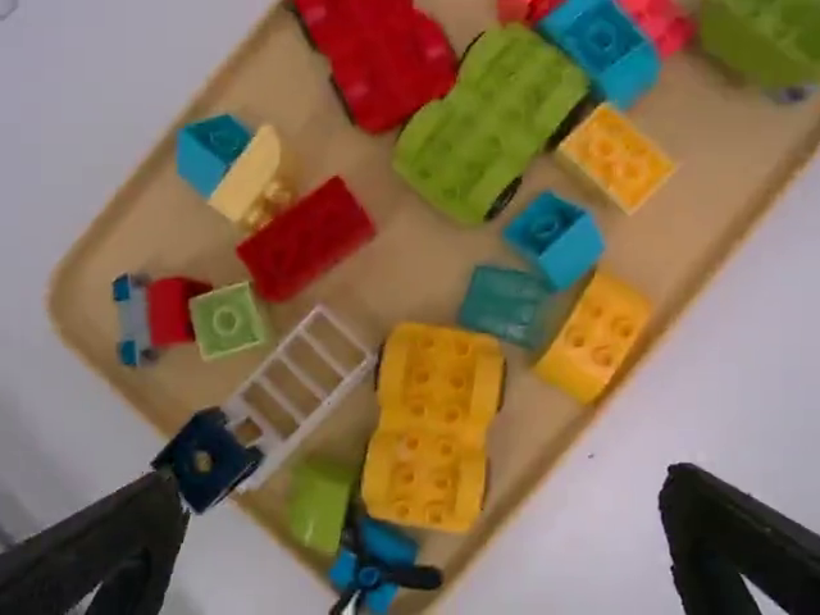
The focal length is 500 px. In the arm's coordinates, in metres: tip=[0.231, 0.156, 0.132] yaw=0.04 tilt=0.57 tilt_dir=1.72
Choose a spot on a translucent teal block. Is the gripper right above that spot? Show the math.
Translucent teal block: at (502, 304)
Where the gripper would land: (445, 418)
Offset right in the image ≈ 0.029 m
Offset up in the image ≈ 0.056 m
Image right, in the arm's axes = (cos(yaw), sin(yaw)) = (cos(0.04), sin(0.04)) = (0.999, 0.040)
Image up, in the arm's axes = (-sin(yaw), cos(yaw)) = (-0.040, 0.999)
Move = offset right × image right + offset up × image up = 0.029 × (0.999, 0.040) + 0.056 × (-0.040, 0.999) = (0.027, 0.057) m
Goal = tip + move = (0.231, 0.156) + (0.027, 0.057) = (0.258, 0.213) m
Length of the move = √(0.027² + 0.057²) = 0.063 m
Lined up (within 0.02 m)? 0.063 ≥ 0.02, so no
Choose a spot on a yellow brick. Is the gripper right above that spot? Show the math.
Yellow brick: at (597, 336)
Where the gripper would land: (445, 418)
Offset right in the image ≈ 0.073 m
Offset up in the image ≈ 0.039 m
Image right, in the arm's axes = (cos(yaw), sin(yaw)) = (cos(0.04), sin(0.04)) = (0.999, 0.040)
Image up, in the arm's axes = (-sin(yaw), cos(yaw)) = (-0.040, 0.999)
Move = offset right × image right + offset up × image up = 0.073 × (0.999, 0.040) + 0.039 × (-0.040, 0.999) = (0.071, 0.042) m
Goal = tip + move = (0.231, 0.156) + (0.071, 0.042) = (0.302, 0.198) m
Length of the move = √(0.071² + 0.042²) = 0.082 m
Lined up (within 0.02 m)? 0.082 ≥ 0.02, so no
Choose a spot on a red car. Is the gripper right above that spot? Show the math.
Red car: at (376, 58)
Where the gripper would land: (445, 418)
Offset right in the image ≈ -0.033 m
Offset up in the image ≈ 0.179 m
Image right, in the arm's axes = (cos(yaw), sin(yaw)) = (cos(0.04), sin(0.04)) = (0.999, 0.040)
Image up, in the arm's axes = (-sin(yaw), cos(yaw)) = (-0.040, 0.999)
Move = offset right × image right + offset up × image up = -0.033 × (0.999, 0.040) + 0.179 × (-0.040, 0.999) = (-0.040, 0.178) m
Goal = tip + move = (0.231, 0.156) + (-0.040, 0.178) = (0.191, 0.334) m
Length of the move = √((-0.040)² + 0.178²) = 0.182 m
Lined up (within 0.02 m)? 0.182 ≥ 0.02, so no
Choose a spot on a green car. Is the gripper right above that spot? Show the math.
Green car: at (492, 122)
Where the gripper would land: (445, 418)
Offset right in the image ≈ 0.025 m
Offset up in the image ≈ 0.144 m
Image right, in the arm's axes = (cos(yaw), sin(yaw)) = (cos(0.04), sin(0.04)) = (0.999, 0.040)
Image up, in the arm's axes = (-sin(yaw), cos(yaw)) = (-0.040, 0.999)
Move = offset right × image right + offset up × image up = 0.025 × (0.999, 0.040) + 0.144 × (-0.040, 0.999) = (0.019, 0.145) m
Goal = tip + move = (0.231, 0.156) + (0.019, 0.145) = (0.250, 0.301) m
Length of the move = √(0.019² + 0.145²) = 0.146 m
Lined up (within 0.02 m)? 0.146 ≥ 0.02, so no
